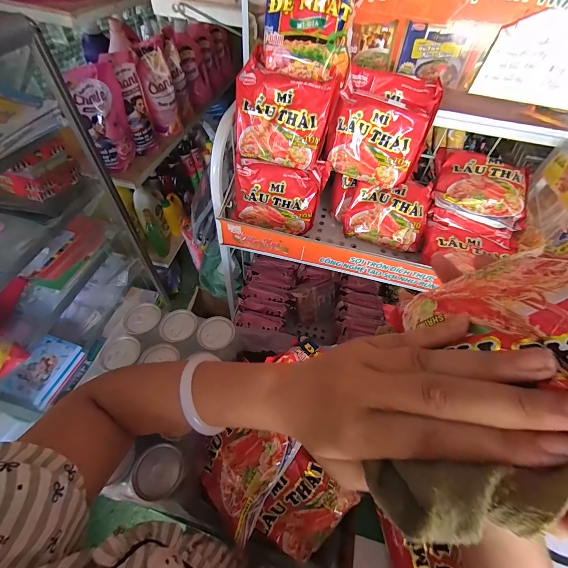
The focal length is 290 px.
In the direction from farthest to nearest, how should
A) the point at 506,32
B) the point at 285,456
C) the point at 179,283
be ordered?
1. the point at 179,283
2. the point at 506,32
3. the point at 285,456

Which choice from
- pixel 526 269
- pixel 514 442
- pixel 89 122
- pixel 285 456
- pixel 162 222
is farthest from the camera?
pixel 162 222

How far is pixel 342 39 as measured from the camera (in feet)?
1.178

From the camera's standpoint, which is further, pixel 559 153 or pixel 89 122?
pixel 89 122

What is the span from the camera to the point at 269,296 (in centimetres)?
66.5

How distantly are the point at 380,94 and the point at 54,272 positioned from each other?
1.164m

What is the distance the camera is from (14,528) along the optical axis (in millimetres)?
164

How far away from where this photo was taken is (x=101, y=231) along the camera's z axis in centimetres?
121.5

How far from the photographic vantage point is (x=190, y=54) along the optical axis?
4.949ft

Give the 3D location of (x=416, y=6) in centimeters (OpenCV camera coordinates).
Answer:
(16.4, -34.3, 35.8)

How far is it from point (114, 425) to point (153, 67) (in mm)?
1539

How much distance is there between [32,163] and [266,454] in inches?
40.63

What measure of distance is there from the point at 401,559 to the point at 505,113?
1.900 feet

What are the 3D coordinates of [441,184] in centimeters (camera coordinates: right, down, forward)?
(25.2, -15.9, 46.3)

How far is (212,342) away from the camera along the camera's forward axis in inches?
16.05

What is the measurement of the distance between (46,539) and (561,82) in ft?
2.234

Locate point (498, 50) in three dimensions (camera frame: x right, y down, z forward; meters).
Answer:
(0.274, -0.298, 0.369)

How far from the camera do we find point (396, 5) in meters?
0.362

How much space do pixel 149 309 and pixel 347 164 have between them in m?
0.371

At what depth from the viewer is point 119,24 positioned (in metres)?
1.303

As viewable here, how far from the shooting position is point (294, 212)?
45.1 cm

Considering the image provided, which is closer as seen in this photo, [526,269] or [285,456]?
[526,269]

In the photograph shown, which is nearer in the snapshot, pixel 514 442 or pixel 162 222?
pixel 514 442
